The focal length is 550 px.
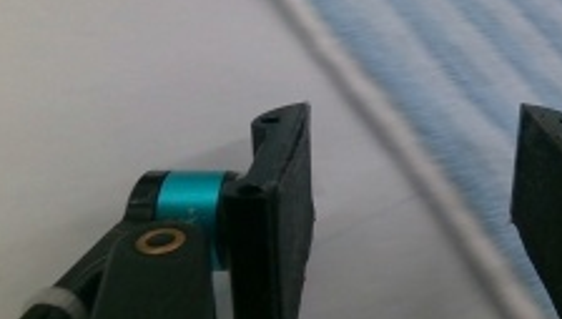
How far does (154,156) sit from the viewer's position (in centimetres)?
11.6

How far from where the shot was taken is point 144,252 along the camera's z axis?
0.068 meters

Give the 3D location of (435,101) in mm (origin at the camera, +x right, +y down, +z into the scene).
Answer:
(39, -15, 134)

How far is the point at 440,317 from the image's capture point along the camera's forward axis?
0.355ft

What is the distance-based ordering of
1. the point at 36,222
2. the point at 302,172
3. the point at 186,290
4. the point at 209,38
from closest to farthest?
the point at 186,290 → the point at 302,172 → the point at 36,222 → the point at 209,38

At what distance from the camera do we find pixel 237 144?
0.394 ft

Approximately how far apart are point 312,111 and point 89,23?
0.179 ft

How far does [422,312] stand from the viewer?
0.108 meters

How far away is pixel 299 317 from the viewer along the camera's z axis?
0.105 metres

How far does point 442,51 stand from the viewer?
5.61 inches

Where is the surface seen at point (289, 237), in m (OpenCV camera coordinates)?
(0.002, 0.011, 0.079)

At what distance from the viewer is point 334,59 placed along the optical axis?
135 mm

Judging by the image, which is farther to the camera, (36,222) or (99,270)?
(36,222)

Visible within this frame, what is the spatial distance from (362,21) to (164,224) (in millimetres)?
91

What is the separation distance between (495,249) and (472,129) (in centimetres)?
3.1

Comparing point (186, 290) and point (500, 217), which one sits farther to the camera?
point (500, 217)

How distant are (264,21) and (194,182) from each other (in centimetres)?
6.9

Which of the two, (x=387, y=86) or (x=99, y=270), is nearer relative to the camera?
(x=99, y=270)

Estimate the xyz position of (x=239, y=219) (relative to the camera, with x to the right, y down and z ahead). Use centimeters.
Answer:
(-0.5, 0.8, 7.2)

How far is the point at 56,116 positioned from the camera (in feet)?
0.386

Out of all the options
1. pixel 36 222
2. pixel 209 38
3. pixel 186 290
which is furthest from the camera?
pixel 209 38

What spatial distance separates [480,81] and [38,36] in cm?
10.7

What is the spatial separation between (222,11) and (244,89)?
0.024 meters
